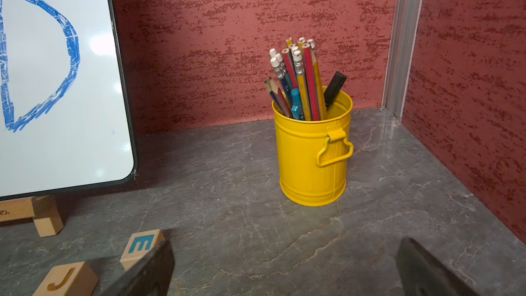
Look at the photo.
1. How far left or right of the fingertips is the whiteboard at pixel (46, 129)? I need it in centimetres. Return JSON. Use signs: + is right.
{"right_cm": -27.3}
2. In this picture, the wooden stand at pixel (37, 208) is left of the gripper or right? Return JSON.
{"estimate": "left"}
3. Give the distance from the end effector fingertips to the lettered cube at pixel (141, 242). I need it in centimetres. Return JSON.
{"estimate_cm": 20.3}
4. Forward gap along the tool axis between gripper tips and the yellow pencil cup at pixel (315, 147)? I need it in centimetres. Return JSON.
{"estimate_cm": 14.5}
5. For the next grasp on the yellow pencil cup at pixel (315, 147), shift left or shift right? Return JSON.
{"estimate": "right"}
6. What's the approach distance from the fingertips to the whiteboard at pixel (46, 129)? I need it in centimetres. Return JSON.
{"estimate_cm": 16.8}
